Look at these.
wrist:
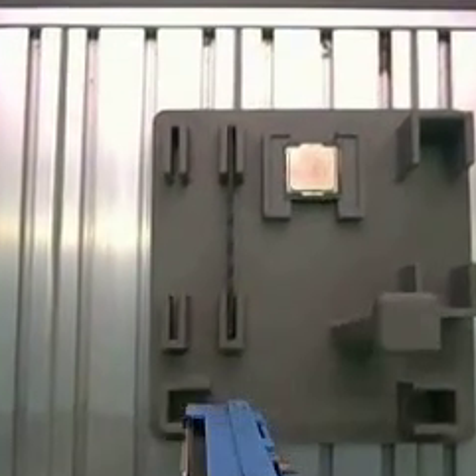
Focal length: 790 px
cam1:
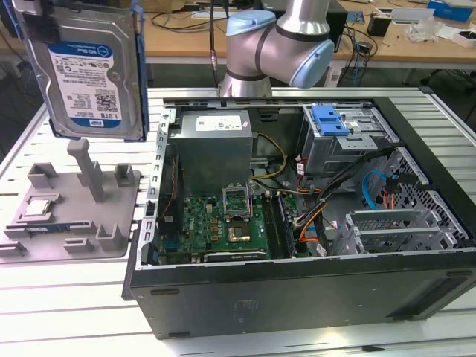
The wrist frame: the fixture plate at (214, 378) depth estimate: 504 millimeters
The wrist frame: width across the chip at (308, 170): 32 millimeters
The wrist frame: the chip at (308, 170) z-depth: 503 millimeters
